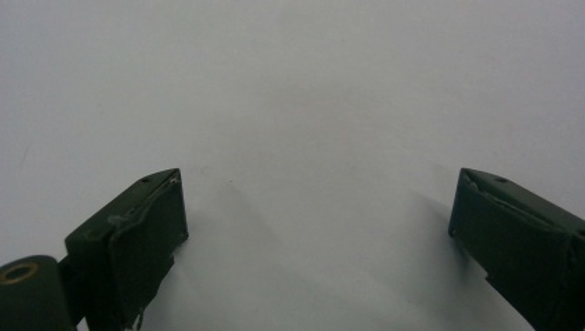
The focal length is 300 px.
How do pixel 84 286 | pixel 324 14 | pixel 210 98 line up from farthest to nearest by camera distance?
pixel 324 14, pixel 210 98, pixel 84 286

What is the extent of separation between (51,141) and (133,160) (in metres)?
0.036

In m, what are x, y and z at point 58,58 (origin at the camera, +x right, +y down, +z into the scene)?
(-0.112, -0.051, 0.143)

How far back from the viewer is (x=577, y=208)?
0.106 metres

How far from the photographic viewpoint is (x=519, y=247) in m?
0.064

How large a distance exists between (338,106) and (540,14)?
0.130 metres

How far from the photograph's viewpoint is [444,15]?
158 millimetres

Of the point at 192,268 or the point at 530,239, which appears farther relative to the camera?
the point at 192,268

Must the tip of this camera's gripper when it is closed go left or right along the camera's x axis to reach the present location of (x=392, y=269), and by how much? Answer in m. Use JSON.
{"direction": "right", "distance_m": 0.023}

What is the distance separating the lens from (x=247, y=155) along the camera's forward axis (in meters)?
0.115

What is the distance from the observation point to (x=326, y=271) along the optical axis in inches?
3.73

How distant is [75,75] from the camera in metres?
0.137

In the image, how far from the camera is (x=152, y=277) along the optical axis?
71 millimetres

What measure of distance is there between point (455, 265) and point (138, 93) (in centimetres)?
14.1

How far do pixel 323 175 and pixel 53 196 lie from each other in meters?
0.098

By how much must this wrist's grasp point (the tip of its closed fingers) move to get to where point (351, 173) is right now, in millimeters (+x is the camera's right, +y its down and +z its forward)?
(13, -4, -1)

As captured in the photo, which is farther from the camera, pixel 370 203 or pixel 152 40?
pixel 152 40

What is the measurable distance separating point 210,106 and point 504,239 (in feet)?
0.362

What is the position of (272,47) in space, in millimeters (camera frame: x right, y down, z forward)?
(-9, -57, 146)

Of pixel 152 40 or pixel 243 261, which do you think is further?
pixel 152 40

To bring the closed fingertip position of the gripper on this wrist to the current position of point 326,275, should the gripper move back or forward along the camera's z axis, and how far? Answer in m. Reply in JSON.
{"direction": "back", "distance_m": 0.018}

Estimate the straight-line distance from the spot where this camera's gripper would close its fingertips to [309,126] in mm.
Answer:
25

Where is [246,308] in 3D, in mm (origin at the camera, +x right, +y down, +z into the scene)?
(-14, 43, 90)

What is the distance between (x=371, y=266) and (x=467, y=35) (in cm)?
12.9

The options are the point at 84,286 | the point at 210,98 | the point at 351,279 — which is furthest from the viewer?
the point at 210,98

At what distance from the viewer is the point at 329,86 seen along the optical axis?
0.133 metres

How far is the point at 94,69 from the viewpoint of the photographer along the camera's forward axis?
139 millimetres
